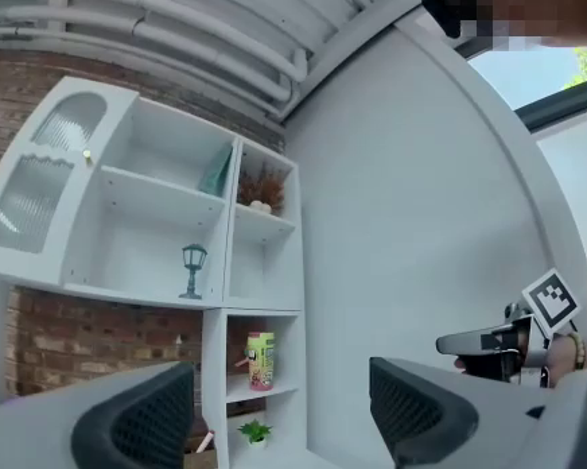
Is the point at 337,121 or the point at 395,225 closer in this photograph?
the point at 395,225

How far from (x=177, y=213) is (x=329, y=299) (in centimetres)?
70.6

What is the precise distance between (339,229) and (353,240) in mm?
97

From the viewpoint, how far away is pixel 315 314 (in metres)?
0.886

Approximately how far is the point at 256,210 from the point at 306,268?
448 mm

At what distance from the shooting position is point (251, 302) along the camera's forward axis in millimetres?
573

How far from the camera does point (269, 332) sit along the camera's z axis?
2.531 ft

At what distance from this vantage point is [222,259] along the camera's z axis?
1.857 feet

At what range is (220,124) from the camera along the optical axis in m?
1.188

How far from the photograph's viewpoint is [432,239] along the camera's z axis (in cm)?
61.8

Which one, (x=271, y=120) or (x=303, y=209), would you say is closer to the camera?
(x=303, y=209)

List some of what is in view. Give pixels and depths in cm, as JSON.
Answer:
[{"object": "cup", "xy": [260, 360], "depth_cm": 52.1}]

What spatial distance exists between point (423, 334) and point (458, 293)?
17.1 cm

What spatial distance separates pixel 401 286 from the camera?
649 mm

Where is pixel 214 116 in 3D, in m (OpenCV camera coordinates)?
(-0.491, -0.767, 1.184)

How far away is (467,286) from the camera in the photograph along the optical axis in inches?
19.44

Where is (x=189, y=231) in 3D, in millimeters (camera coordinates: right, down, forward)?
(-419, -21, 766)

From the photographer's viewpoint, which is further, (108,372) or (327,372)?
(327,372)
